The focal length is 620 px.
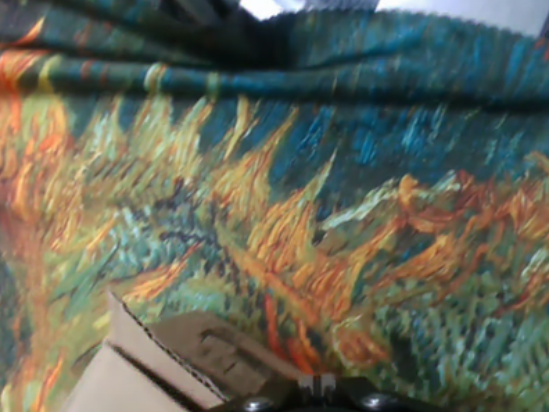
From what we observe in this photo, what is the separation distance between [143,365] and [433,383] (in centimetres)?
20.6

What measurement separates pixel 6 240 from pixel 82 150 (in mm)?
83

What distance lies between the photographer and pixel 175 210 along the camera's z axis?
17.35 inches

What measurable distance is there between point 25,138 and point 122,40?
0.10 meters

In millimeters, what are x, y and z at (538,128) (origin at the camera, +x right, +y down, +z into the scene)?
(174, -51, 403)

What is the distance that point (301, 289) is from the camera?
0.42m

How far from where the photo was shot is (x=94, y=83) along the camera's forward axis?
0.43 m

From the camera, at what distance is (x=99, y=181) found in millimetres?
448

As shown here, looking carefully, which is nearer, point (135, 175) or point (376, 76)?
point (376, 76)

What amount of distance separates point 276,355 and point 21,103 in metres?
0.25

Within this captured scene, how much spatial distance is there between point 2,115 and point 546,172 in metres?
0.38

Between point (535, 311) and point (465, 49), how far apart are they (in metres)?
0.17

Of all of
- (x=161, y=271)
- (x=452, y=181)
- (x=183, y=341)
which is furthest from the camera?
(x=161, y=271)

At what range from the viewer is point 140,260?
17.42 inches

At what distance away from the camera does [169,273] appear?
1.439 ft

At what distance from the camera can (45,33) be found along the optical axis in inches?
18.04

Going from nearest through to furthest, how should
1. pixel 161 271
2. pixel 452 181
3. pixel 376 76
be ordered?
pixel 376 76, pixel 452 181, pixel 161 271

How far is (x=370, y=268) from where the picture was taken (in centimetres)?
41.6

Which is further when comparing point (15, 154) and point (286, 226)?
point (15, 154)

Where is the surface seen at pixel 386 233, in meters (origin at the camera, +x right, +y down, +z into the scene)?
(0.075, 0.019, 0.416)

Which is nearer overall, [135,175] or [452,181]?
[452,181]

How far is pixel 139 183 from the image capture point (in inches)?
17.51

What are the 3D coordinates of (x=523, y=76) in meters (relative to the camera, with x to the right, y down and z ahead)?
(0.155, -0.080, 0.381)
